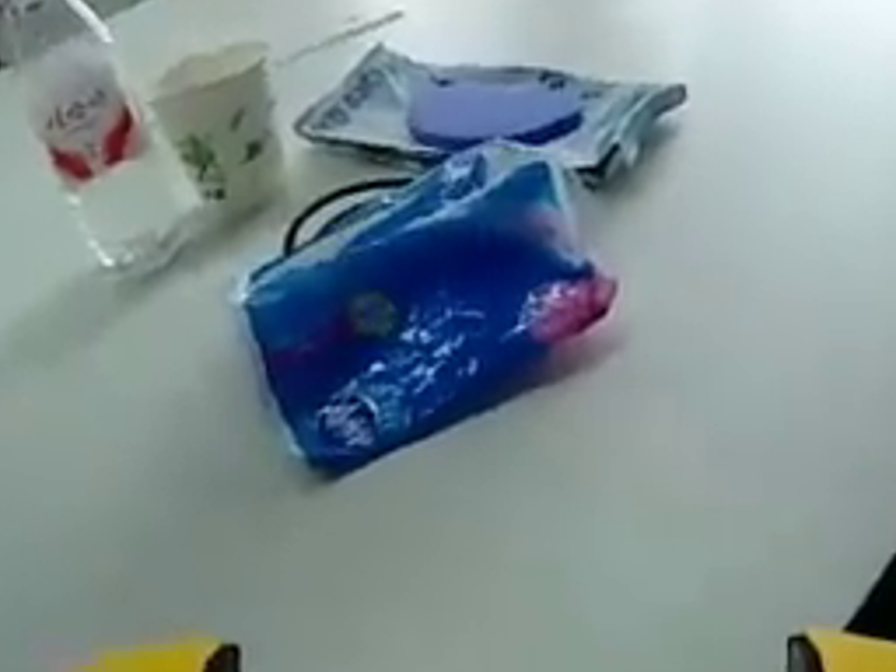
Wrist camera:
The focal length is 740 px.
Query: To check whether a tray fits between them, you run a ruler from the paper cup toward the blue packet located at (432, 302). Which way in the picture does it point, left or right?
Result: Right.
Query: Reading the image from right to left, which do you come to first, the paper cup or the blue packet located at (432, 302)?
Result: The blue packet.
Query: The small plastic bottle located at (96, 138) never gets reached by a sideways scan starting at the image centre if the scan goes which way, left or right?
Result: Right.
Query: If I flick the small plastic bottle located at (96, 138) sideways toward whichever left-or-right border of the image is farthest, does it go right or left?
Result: Right.
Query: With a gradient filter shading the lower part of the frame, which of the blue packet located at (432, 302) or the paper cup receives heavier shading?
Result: The blue packet.
